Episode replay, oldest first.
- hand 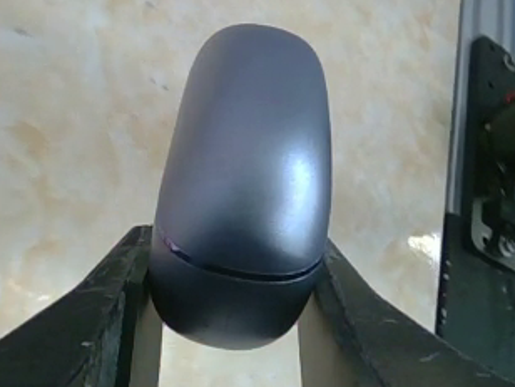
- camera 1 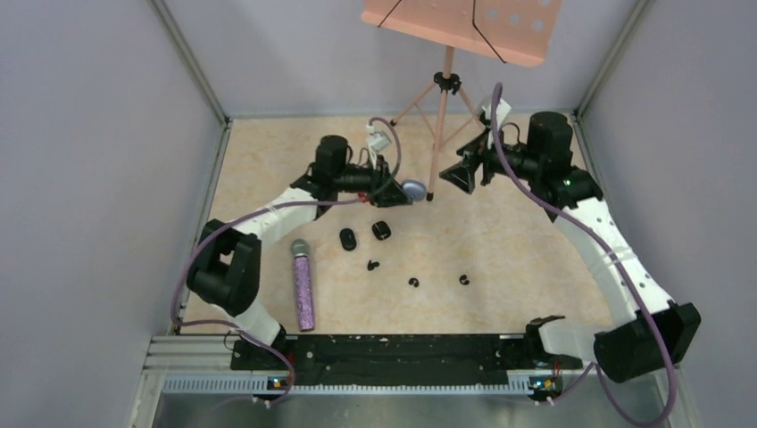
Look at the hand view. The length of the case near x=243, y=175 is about 2.1 inches.
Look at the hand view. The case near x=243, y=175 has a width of 1.0 inches.
